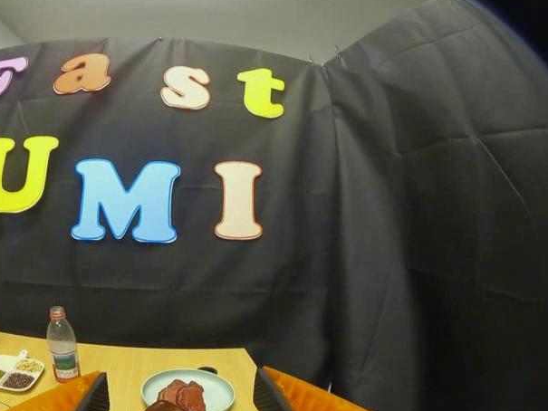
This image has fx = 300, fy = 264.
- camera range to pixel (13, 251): 0.680 m
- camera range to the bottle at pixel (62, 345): 0.385 m
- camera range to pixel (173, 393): 0.448 m
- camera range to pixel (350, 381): 0.743 m
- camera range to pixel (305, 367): 0.895 m
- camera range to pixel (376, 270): 0.884 m
